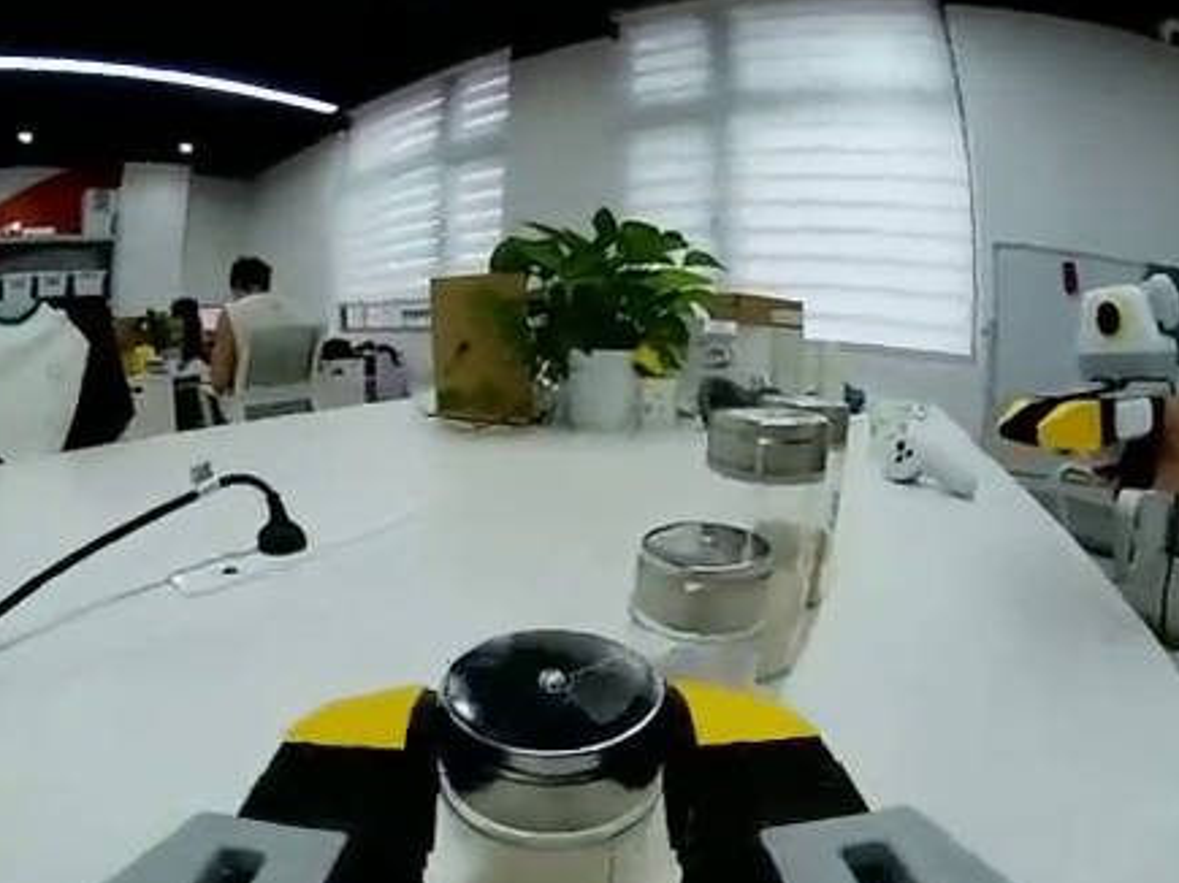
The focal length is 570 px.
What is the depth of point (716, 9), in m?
2.146
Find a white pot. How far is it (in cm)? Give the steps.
Position in the image: (600, 377)
Edges: (567, 390), (638, 390)
Apparent size = 638 − 567 = 71 px
Actual size ≈ 11.2 cm
Depth = focal length × actual size ÷ apparent size = 570 × 11.2 ÷ 71 = 89.9 cm
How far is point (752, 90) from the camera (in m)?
2.155
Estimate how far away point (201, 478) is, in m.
0.310
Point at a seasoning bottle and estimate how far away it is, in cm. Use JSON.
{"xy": [551, 732], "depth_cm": 9.0}
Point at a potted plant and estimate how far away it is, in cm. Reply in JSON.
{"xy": [619, 291], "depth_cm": 88.3}
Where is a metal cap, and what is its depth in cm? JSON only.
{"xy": [757, 445], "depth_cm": 21.8}
